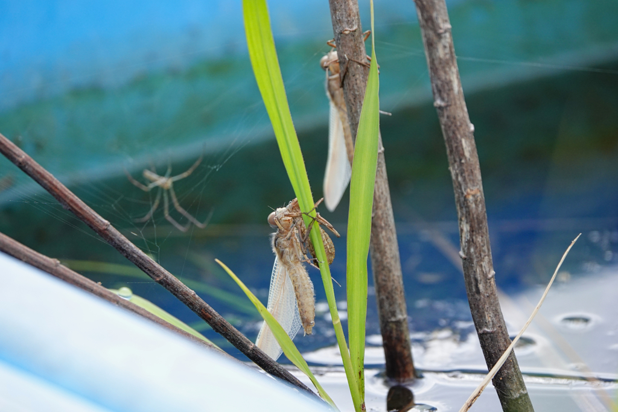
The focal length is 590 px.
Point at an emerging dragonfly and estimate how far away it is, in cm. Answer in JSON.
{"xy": [337, 131], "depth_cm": 14.0}
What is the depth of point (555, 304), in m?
0.147
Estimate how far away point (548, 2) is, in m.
0.209
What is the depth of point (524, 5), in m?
0.210
